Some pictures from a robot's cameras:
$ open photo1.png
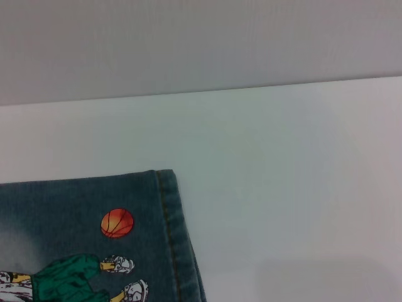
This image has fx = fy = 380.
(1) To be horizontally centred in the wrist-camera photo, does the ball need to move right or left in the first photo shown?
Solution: Right.
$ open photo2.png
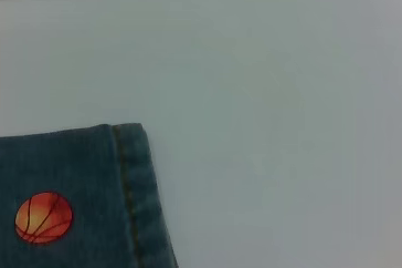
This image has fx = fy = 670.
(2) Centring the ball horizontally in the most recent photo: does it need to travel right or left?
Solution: Right.
